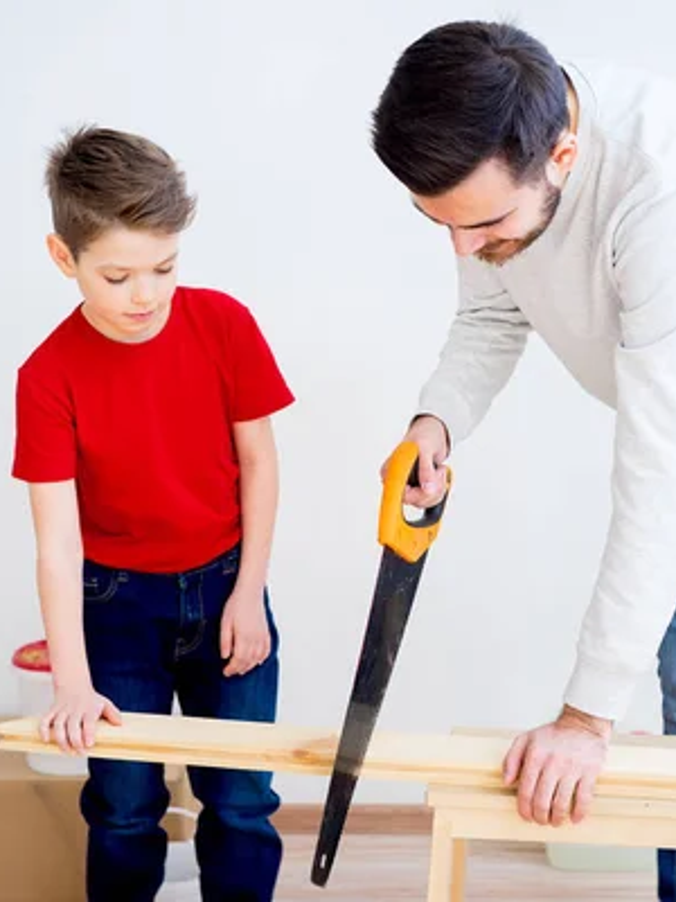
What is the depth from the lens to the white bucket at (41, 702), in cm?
238.7
